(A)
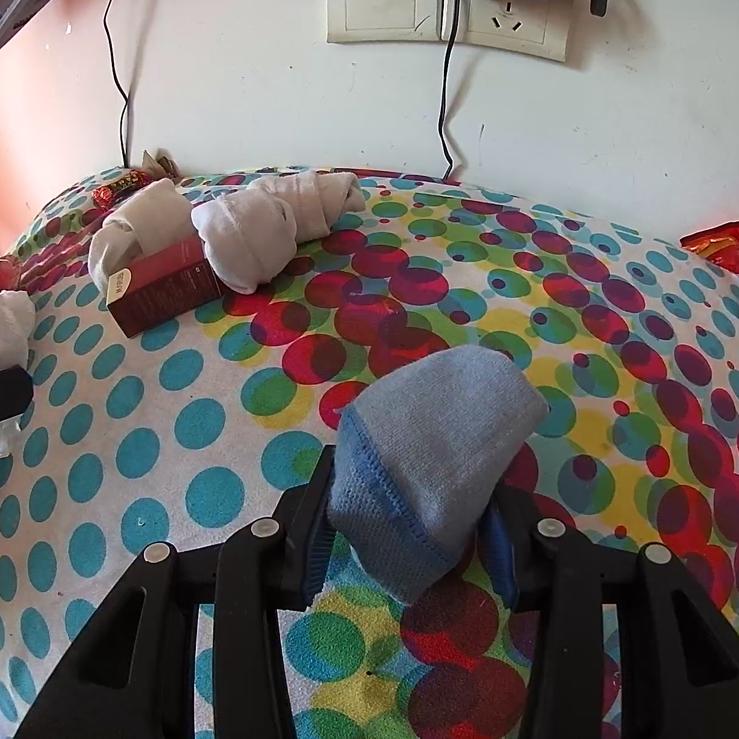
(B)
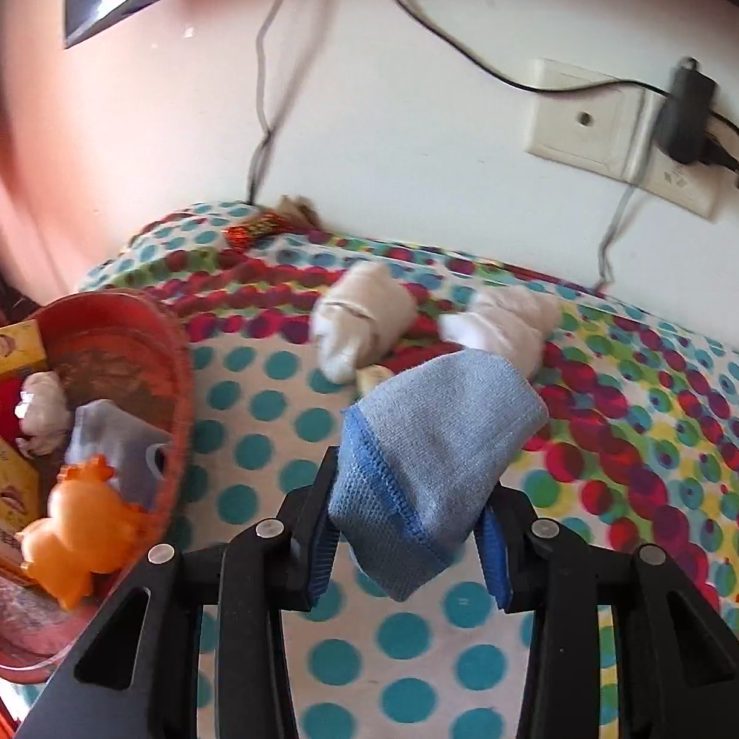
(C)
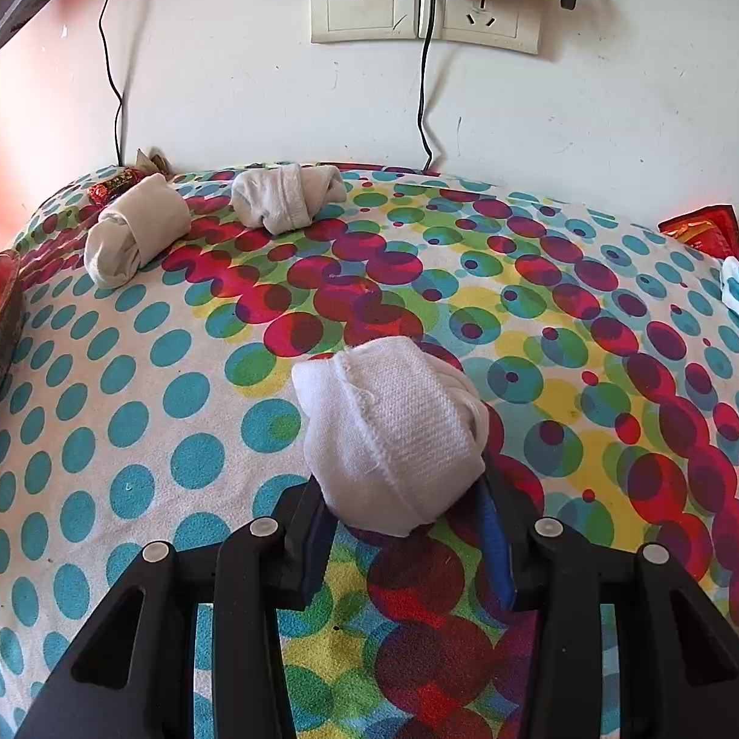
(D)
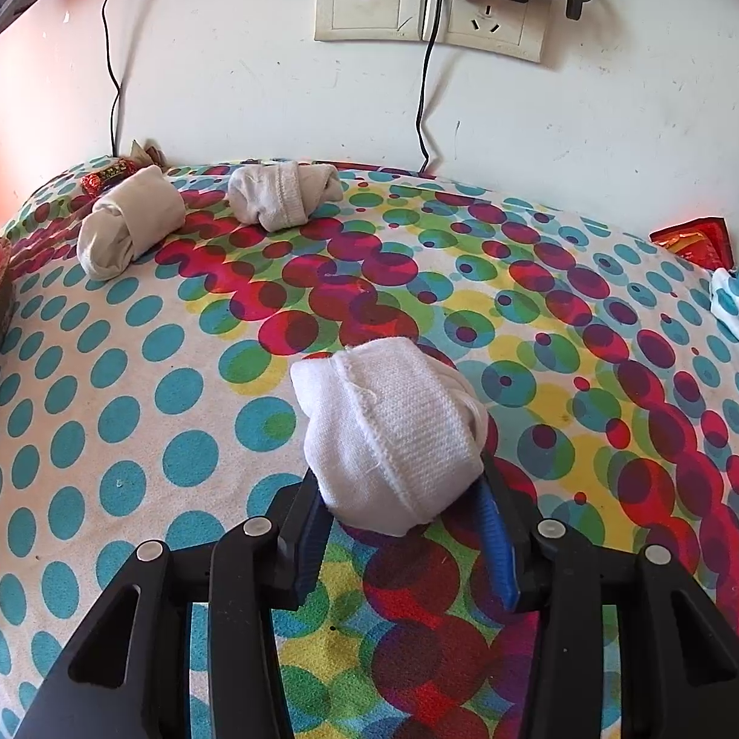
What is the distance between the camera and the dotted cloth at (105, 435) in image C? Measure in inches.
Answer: approx. 4.9 in
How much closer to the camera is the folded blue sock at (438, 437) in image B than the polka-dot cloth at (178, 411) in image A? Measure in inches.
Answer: 2.0 in
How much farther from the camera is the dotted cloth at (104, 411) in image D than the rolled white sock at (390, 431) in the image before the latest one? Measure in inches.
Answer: 1.6 in
